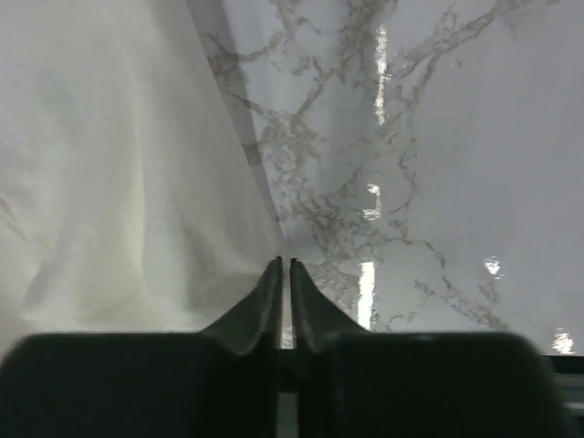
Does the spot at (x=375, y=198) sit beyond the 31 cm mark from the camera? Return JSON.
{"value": false}
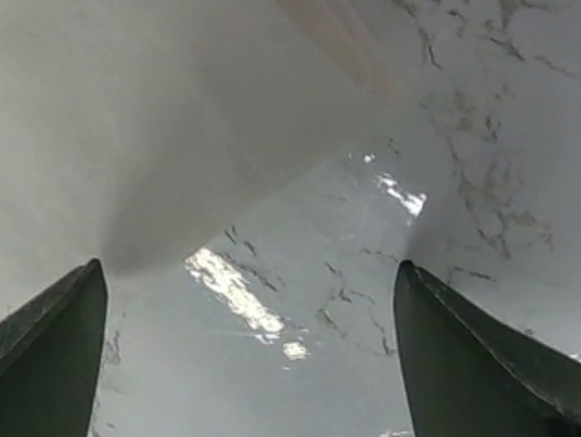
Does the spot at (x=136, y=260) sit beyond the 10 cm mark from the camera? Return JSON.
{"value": true}
